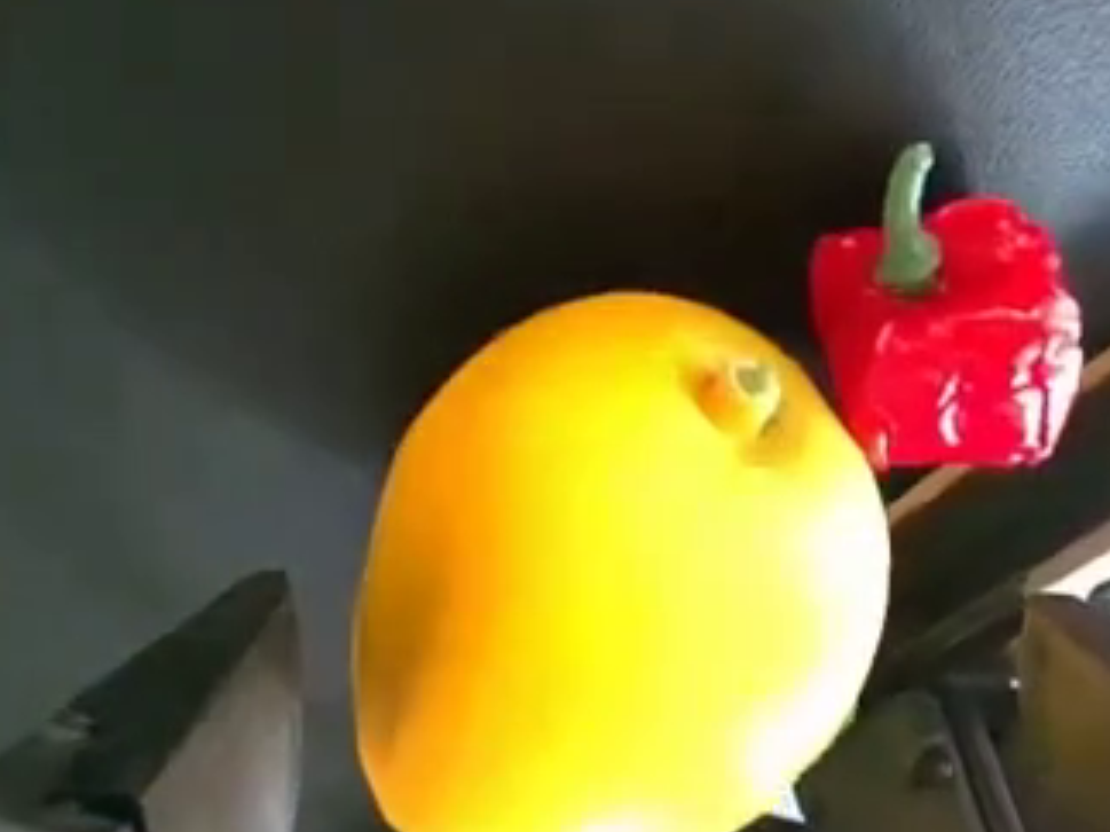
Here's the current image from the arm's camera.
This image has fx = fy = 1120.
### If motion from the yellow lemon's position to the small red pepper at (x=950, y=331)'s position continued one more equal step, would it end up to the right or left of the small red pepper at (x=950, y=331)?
right

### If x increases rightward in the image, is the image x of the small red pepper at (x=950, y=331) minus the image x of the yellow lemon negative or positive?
positive

